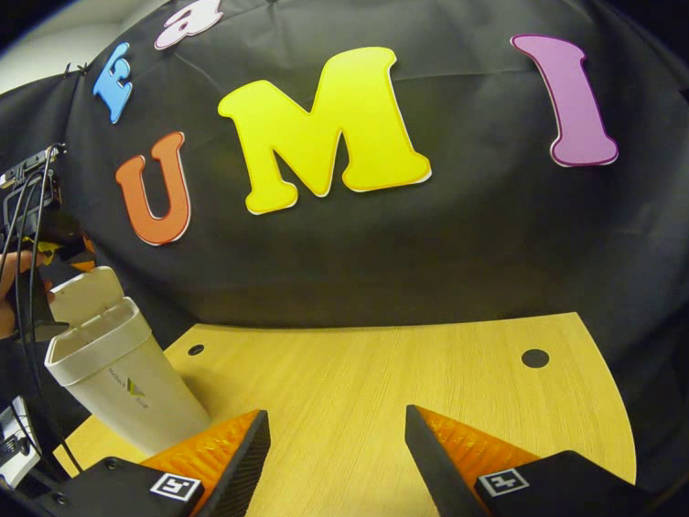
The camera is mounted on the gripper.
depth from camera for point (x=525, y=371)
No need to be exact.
16 inches
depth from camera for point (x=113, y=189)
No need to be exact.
25 inches
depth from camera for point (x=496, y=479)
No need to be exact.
2 inches
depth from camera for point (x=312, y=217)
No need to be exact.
21 inches
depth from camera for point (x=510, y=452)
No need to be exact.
3 inches
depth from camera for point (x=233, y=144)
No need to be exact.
20 inches
